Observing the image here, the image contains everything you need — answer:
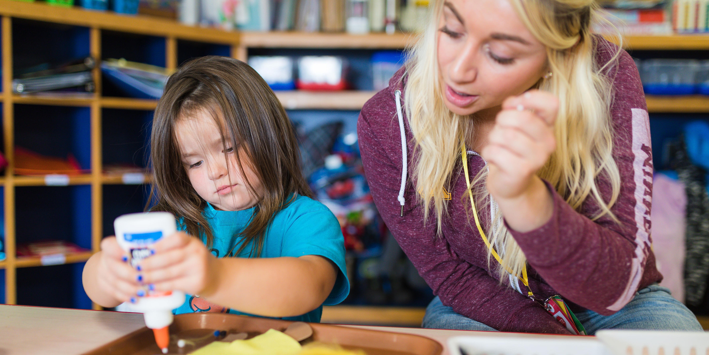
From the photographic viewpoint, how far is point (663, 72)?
2.39m

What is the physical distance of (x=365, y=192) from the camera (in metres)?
2.49

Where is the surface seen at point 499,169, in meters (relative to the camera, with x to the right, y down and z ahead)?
(0.18, -0.01, 0.59)

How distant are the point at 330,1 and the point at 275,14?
30 cm

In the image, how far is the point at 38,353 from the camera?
599 millimetres

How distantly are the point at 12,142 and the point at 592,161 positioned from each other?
2.11 meters

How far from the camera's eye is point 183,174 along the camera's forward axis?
3.37 feet

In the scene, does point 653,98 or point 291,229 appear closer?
point 291,229

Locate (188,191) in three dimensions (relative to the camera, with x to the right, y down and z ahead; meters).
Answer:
(-0.36, 0.03, 1.05)

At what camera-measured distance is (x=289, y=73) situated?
2.45 metres

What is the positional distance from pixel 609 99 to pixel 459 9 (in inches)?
13.2

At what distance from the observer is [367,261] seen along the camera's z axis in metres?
2.60

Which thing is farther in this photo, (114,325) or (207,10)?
(207,10)

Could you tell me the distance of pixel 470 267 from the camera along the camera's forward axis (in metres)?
1.07

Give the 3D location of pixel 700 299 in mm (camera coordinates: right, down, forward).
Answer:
(1641, 579, 2288)

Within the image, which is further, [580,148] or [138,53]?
[138,53]

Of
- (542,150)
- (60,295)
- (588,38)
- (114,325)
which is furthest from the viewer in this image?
(60,295)

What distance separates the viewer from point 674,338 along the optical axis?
549 mm

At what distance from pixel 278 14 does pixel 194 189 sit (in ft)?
5.51

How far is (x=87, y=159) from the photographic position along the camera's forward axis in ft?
7.01

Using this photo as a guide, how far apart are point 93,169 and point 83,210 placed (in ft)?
0.71

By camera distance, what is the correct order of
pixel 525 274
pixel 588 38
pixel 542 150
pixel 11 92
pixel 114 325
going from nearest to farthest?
pixel 542 150
pixel 114 325
pixel 588 38
pixel 525 274
pixel 11 92

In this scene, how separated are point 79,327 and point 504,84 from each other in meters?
0.72
